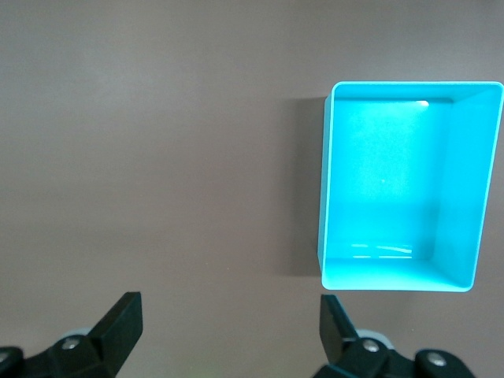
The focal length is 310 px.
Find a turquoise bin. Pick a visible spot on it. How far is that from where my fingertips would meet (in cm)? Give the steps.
Where the fingertips would meet: pixel (233, 301), depth ≈ 16.4 cm
Turquoise bin: pixel (408, 153), depth ≈ 54.1 cm
Ahead = object depth - fingertip depth = 54.1 - 16.4 = 37.7 cm
Right of the fingertips ≈ 28.7 cm
Down from the fingertips ≈ -12.5 cm
Distance = sqrt(ahead^2 + right^2 + down^2) = sqrt(37.7^2 + 28.7^2 + (-12.5)^2) = 49.0 cm
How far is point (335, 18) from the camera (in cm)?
50.3
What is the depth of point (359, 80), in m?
0.521
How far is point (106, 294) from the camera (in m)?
0.616
